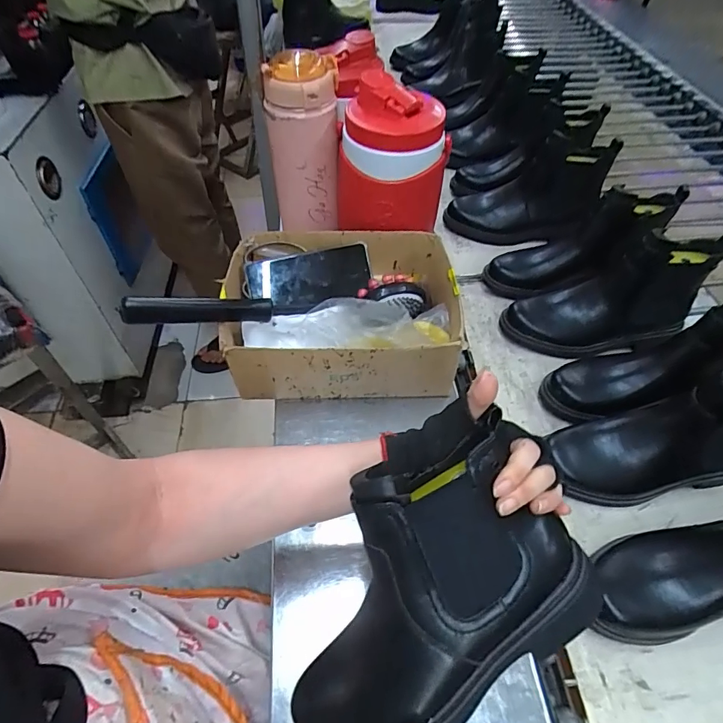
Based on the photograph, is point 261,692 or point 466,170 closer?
point 261,692

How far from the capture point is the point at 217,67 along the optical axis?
1.08 meters

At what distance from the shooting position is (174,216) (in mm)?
1138

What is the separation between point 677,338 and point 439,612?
42.3 cm

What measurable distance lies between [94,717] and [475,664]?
0.794 feet

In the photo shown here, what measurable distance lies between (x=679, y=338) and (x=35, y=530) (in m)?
0.61

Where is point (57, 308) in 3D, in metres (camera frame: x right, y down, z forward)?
(-0.719, -0.125, 1.059)

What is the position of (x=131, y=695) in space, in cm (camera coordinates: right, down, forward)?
(-14.7, 21.3, 28.6)

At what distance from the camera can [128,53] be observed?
0.86 metres

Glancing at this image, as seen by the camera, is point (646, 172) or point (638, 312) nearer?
point (638, 312)

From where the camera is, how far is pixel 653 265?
0.57 m

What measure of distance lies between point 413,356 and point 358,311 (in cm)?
7.9

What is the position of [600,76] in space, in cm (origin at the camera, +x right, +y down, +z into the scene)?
(67.9, -80.9, 128.8)

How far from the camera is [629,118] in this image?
111.6 centimetres

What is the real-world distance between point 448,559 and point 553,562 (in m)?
0.08

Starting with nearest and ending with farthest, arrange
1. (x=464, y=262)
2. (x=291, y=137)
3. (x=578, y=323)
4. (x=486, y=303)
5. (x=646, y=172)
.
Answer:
(x=291, y=137) < (x=578, y=323) < (x=486, y=303) < (x=464, y=262) < (x=646, y=172)

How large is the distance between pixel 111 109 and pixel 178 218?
0.903ft

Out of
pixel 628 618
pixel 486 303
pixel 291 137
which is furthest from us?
pixel 486 303

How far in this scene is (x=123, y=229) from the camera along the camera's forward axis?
120.2 cm

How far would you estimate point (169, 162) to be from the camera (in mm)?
1010

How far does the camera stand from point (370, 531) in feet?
1.03

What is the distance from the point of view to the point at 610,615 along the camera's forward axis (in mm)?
403

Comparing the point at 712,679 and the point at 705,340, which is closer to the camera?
the point at 712,679
